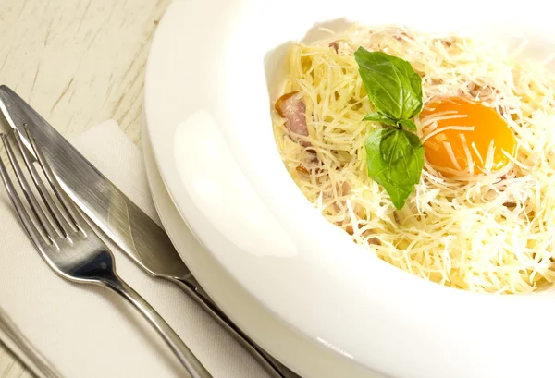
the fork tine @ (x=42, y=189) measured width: 0.3 centimeters.
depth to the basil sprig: 34.9 centimeters.
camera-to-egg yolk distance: 36.1 centimeters.
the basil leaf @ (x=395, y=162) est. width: 2.2 centimeters.
